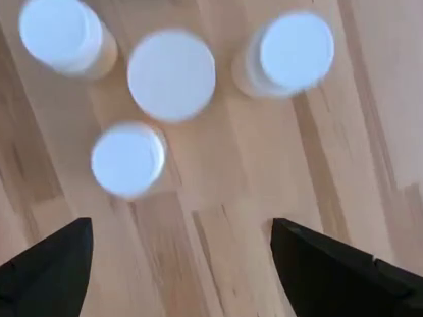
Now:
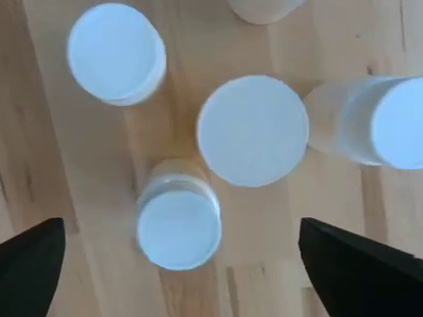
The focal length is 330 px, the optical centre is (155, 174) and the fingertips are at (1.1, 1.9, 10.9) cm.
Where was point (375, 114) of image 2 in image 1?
[262, 48]
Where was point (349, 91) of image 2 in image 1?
[252, 38]
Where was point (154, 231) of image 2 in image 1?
[107, 166]
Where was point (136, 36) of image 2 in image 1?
[69, 14]
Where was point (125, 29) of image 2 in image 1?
[63, 10]
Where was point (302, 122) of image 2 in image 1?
[209, 64]
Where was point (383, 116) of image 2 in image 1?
[269, 49]
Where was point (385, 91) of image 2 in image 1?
[267, 29]
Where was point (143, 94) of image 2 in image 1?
[87, 60]
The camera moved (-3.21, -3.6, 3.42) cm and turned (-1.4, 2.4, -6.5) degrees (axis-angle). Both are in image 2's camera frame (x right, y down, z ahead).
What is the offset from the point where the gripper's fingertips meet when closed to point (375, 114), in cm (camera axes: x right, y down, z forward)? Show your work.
In image 1: (262, 48)
Lens distortion: small
With the camera's turn undone = (262, 48) rotated by (1.4, -2.4, 6.5) degrees = (262, 53)
Parallax in x = 262 - 375 = -113 px
Pixels from centre = 262 - 155 = 107 px
Depth = (focal length * move right - pixels from centre * move ahead) / parallax = (330 * (-3.21) - 107 * 3.42) / (-113) = (-1059.3 - 365.94) / (-113) = -1425.24 / (-113) = 12.6 cm
Right of the camera = (x - centre x) * depth / focal length = (375 - 155) * 12.6 / 330 = 8.4 cm
Down from the camera = (y - centre y) * depth / focal length = (114 - 174) * 12.6 / 330 = -2.3 cm
Offset = (right, down, depth) - fingertips = (8.4, -2.3, 12.6) - (1.1, 1.9, 10.9) = (7.3, -4.2, 1.7) cm
Between the fingers? no
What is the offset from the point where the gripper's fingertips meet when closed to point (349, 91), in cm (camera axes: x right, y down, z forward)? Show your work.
In image 1: (252, 38)
Lens distortion: small
With the camera's turn undone = (252, 38) rotated by (1.4, -2.4, 6.5) degrees = (253, 41)
Parallax in x = 253 - 349 = -96 px
Pixels from centre = 253 - 155 = 98 px
Depth = (focal length * move right - pixels from centre * move ahead) / parallax = (330 * (-3.21) - 98 * 3.42) / (-96) = (-1059.3 - 335.16) / (-96) = -1394.46 / (-96) = 14.5 cm
Right of the camera = (x - centre x) * depth / focal length = (349 - 155) * 14.5 / 330 = 8.5 cm
Down from the camera = (y - centre y) * depth / focal length = (91 - 174) * 14.5 / 330 = -3.6 cm
Offset = (right, down, depth) - fingertips = (8.5, -3.6, 14.5) - (1.1, 1.9, 10.9) = (7.4, -5.5, 3.6) cm
Between the fingers? no
